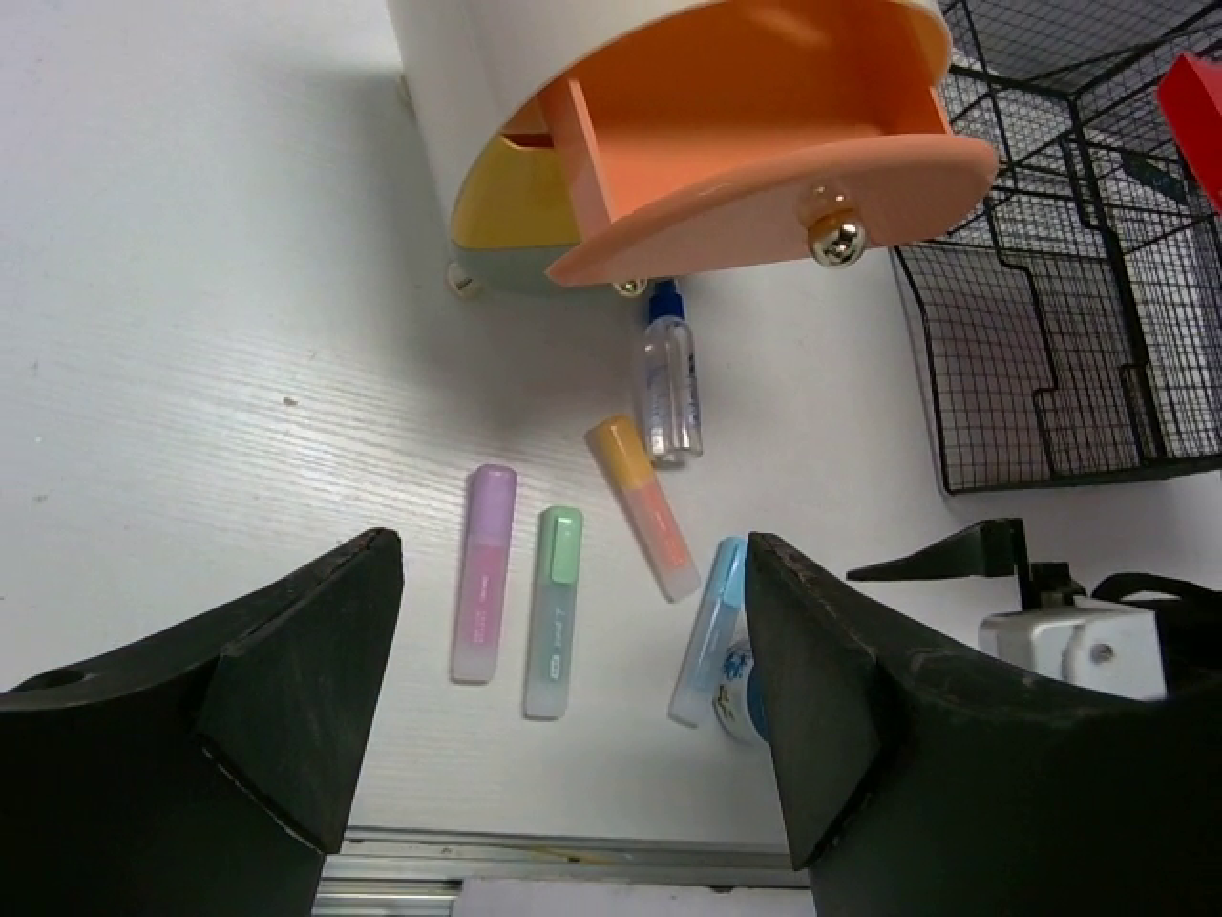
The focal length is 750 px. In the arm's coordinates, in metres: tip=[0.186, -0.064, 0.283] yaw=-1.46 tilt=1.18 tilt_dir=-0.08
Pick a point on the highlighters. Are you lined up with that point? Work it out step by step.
Highlighters: pixel (552, 612)
Spot straight below the gripper: (365, 615)
Gap right in the image ~ 0.100 m
Gap up in the image ~ 0.005 m
Image right, in the arm's axes = (cos(yaw), sin(yaw)) = (cos(-1.46), sin(-1.46)) = (0.111, -0.994)
Image up, in the arm's axes = (-sin(yaw), cos(yaw)) = (0.994, 0.111)
Move = gap right * image right + gap up * image up = 0.100 * (0.111, -0.994) + 0.005 * (0.994, 0.111) = (0.016, -0.099) m
Goal = tip + move = (0.186, -0.064) + (0.016, -0.099) = (0.202, -0.163) m
Length of the move = sqrt(0.016**2 + (-0.099)**2) = 0.100 m
Lined up (within 0.02 m)? 0.100 >= 0.02, so no
